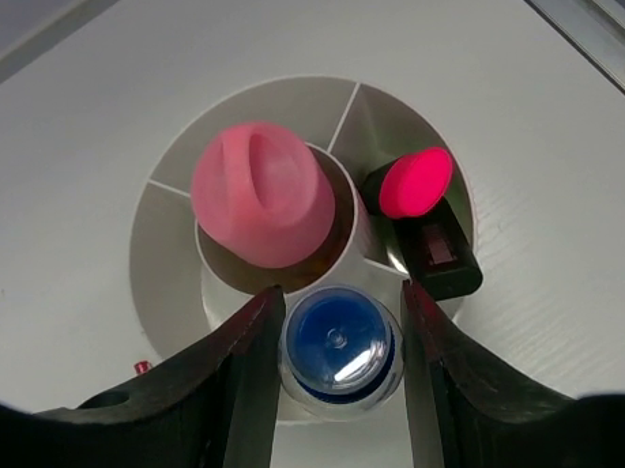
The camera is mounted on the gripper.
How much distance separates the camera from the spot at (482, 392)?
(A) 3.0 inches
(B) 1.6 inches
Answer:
(A)
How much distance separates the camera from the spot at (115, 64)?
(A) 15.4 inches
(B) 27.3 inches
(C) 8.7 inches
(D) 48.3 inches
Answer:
(A)
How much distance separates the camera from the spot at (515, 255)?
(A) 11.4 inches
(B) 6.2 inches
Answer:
(A)
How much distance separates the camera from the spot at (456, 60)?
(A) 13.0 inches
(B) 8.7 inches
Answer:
(A)
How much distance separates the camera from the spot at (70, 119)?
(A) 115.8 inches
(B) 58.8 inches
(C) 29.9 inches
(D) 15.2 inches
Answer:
(D)
